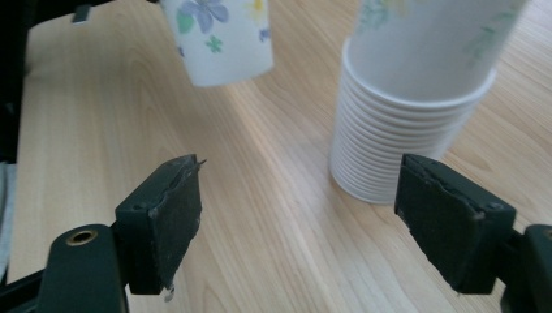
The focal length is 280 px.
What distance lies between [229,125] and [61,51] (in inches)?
10.68

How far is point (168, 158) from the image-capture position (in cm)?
24.6

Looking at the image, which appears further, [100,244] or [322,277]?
[322,277]

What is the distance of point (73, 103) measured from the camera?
299 millimetres

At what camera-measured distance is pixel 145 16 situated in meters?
0.391

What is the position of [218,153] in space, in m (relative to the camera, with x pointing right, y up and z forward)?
(-0.050, 0.003, 0.245)

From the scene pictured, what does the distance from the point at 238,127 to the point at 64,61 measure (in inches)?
10.09

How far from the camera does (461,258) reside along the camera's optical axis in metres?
0.069

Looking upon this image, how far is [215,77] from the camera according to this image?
6.33 inches

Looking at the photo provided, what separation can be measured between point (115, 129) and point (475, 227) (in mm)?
291

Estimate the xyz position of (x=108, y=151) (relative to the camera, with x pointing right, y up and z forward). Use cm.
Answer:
(-15.2, 0.4, 25.7)

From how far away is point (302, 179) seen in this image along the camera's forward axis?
0.223 m

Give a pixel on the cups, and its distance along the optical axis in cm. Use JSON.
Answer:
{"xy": [417, 98], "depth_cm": 12.6}

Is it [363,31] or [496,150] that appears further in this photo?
[496,150]

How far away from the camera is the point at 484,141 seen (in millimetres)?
229

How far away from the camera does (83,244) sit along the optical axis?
61 mm

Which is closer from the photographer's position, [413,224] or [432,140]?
[413,224]

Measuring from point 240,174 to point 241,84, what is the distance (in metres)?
0.109
